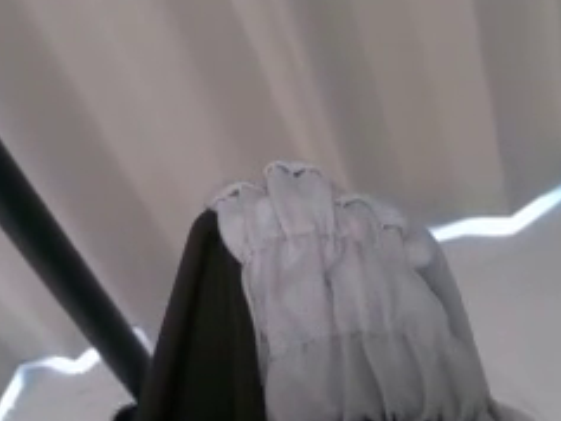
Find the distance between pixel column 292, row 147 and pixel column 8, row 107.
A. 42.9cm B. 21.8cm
A
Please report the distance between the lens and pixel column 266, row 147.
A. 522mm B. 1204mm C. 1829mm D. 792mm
B
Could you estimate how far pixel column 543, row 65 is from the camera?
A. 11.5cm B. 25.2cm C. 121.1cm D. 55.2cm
C
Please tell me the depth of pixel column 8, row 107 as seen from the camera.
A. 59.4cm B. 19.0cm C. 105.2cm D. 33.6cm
C
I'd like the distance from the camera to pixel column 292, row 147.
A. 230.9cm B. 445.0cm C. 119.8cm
C
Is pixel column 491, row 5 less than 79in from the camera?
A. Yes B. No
A
